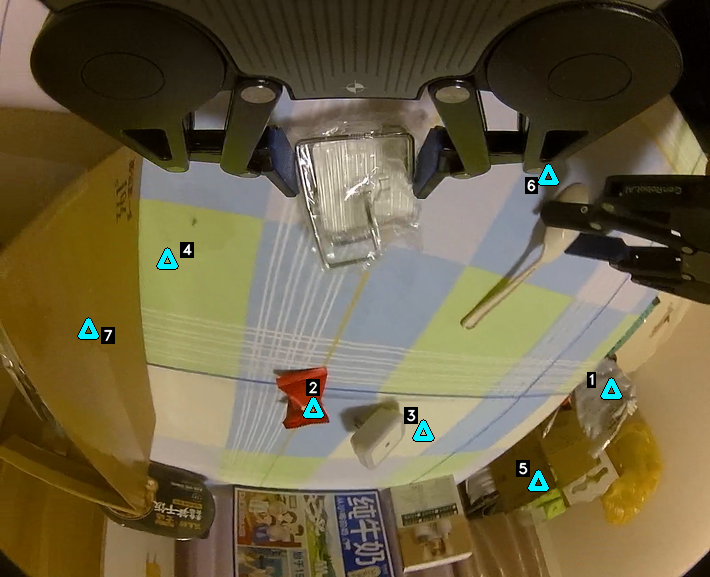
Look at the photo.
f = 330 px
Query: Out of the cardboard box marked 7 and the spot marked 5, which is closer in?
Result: the cardboard box marked 7
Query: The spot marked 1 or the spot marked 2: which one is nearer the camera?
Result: the spot marked 2
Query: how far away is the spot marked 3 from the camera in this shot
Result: 403 mm
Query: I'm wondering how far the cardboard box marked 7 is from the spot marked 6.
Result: 285 mm
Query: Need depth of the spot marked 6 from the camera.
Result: 193 mm
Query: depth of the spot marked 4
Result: 198 mm
